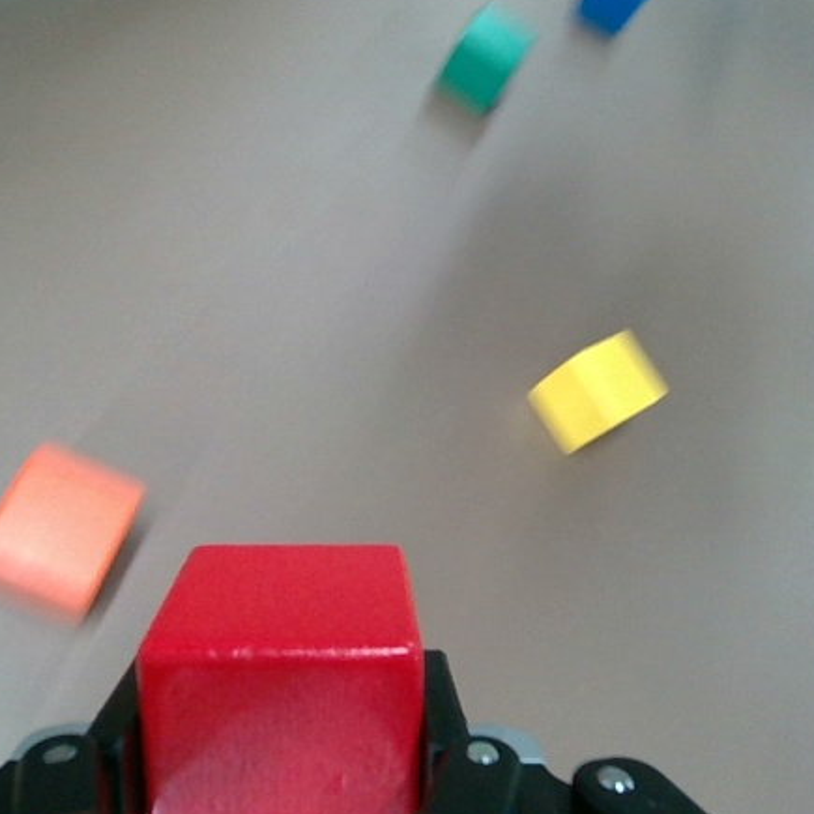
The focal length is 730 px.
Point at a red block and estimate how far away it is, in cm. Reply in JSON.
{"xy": [281, 657], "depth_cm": 11.7}
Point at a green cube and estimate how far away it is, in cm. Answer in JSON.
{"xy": [493, 45], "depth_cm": 54.8}
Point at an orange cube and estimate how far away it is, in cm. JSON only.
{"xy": [49, 545], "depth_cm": 30.0}
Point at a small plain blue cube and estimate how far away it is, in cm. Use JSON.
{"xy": [605, 4], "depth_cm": 69.5}
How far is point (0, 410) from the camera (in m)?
0.36
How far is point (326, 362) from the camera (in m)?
0.44
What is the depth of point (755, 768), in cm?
41.7
